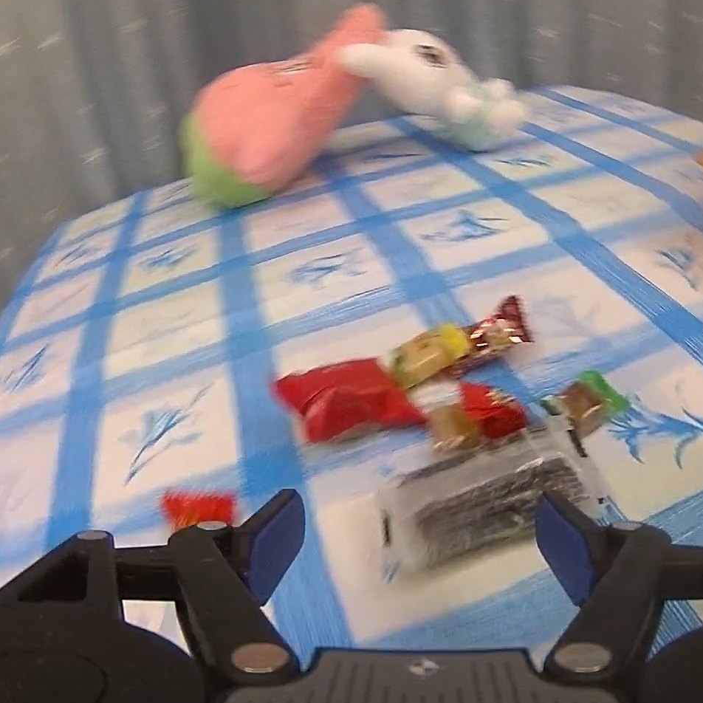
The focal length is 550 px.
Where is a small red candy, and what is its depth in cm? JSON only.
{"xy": [500, 413], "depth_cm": 22.1}
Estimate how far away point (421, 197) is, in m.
0.453
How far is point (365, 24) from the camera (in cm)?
44.6
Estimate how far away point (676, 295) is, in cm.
31.0
